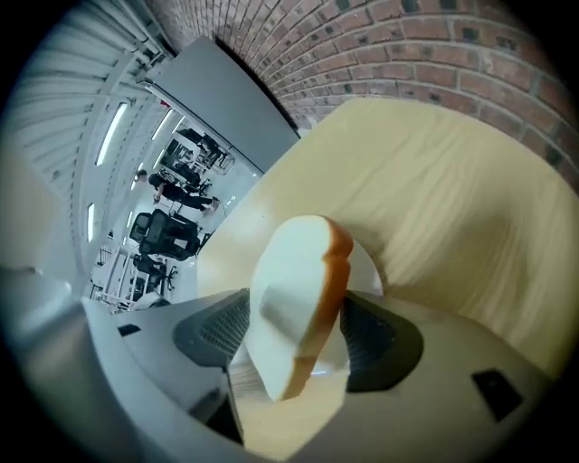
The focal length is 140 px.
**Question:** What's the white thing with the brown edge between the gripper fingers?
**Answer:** a slice of bread

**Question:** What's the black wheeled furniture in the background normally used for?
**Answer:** It's an office chair, normally used for sitting at a desk.

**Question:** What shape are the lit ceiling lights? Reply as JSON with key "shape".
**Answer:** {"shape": "long thin strips"}

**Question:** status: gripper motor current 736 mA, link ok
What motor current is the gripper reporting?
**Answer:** The gripper motor current is 736 mA.

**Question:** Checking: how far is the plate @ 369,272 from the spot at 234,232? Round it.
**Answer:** 10in

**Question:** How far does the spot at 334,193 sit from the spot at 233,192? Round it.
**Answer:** 100in

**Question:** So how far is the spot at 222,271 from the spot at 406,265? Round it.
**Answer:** 11in

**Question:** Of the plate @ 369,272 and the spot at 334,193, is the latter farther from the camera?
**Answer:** yes

